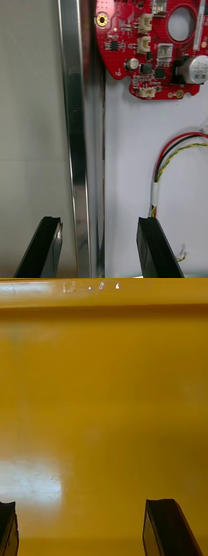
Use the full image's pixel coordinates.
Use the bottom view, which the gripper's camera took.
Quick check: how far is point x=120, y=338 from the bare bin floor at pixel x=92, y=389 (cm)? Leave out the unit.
4.9

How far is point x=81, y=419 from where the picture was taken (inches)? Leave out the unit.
9.9

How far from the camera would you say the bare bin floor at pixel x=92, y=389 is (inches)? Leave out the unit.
9.5

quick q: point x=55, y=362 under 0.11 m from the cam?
No

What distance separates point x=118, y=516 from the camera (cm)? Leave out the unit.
29.4

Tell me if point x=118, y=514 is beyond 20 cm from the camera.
Yes

